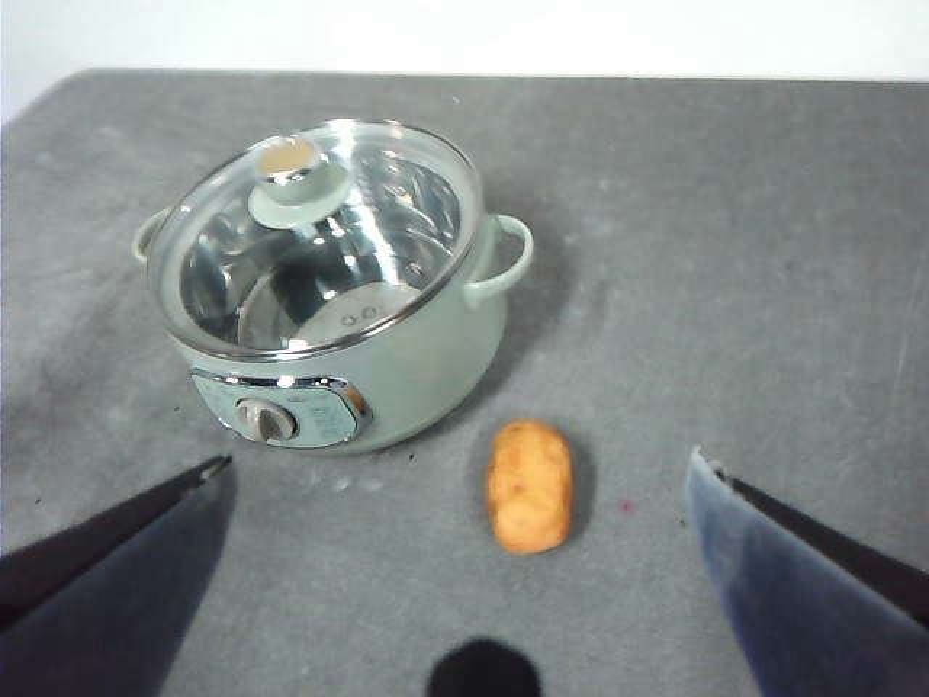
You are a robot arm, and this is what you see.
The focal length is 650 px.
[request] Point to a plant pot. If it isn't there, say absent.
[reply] absent
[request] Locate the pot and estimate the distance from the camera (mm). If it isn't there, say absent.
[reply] (376, 371), 405 mm
